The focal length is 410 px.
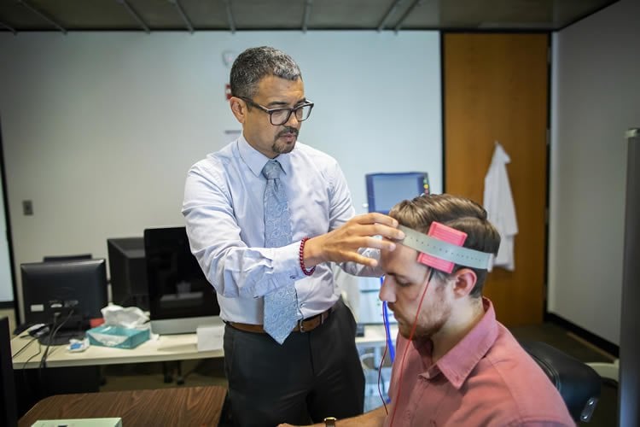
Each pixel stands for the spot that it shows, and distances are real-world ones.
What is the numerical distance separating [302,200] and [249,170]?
0.22m

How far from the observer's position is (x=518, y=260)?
405 cm

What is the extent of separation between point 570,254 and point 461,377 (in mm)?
3534

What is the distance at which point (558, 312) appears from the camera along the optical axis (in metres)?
4.04

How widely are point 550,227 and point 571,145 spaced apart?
0.82 m

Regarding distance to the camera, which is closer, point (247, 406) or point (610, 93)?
point (247, 406)

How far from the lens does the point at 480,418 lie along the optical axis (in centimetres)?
85

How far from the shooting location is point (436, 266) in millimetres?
937

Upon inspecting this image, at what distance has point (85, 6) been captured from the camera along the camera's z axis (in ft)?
9.84

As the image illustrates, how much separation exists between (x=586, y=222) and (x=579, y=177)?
411mm

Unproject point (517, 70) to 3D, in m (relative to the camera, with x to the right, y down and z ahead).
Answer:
(1.86, -1.35, 3.86)

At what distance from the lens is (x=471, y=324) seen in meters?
1.04

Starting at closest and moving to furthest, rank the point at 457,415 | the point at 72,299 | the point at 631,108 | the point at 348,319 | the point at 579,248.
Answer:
the point at 457,415 → the point at 348,319 → the point at 72,299 → the point at 631,108 → the point at 579,248

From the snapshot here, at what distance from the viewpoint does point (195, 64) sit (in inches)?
141

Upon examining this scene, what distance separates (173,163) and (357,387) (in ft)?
9.15

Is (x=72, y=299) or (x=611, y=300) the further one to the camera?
(x=611, y=300)

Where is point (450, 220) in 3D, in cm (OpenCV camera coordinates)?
(32, 2, 100)

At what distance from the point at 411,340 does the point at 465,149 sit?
3159mm

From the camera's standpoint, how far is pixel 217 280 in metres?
1.13

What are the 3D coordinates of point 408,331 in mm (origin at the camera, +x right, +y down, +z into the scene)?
(227, 304, 1050)

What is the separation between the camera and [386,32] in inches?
146

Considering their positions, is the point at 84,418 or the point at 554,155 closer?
the point at 84,418

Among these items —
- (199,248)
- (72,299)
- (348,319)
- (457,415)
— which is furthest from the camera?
(72,299)
